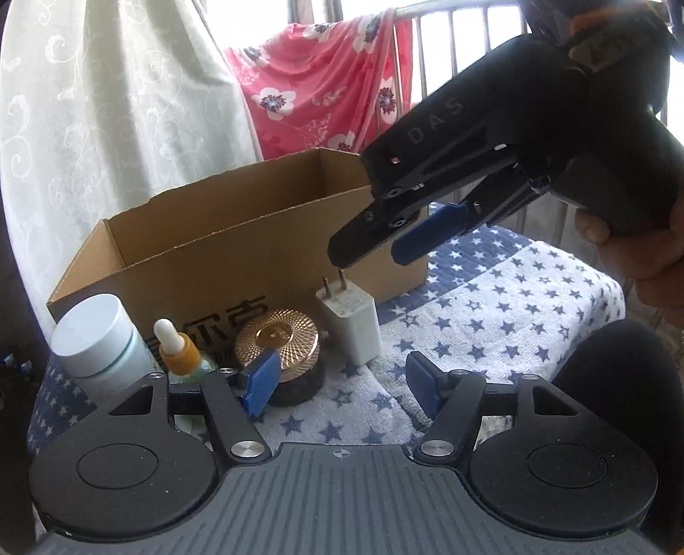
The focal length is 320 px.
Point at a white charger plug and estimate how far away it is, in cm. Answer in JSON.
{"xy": [351, 320], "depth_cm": 20.6}
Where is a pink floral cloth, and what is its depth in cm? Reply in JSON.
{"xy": [325, 86], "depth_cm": 116.3}
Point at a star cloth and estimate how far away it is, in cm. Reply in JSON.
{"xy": [513, 308], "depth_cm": 24.6}
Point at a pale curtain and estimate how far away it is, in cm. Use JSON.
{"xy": [107, 128], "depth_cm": 64.7}
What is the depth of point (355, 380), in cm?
21.3
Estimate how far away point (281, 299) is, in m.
0.238
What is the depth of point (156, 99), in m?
0.754
